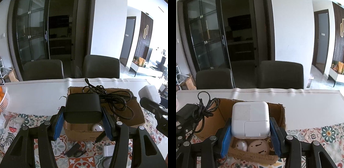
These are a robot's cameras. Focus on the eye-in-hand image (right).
Operator: Can I get the width of the white charger block @ (251, 119) (centimeters)? Round it.
Robot: 4 centimetres
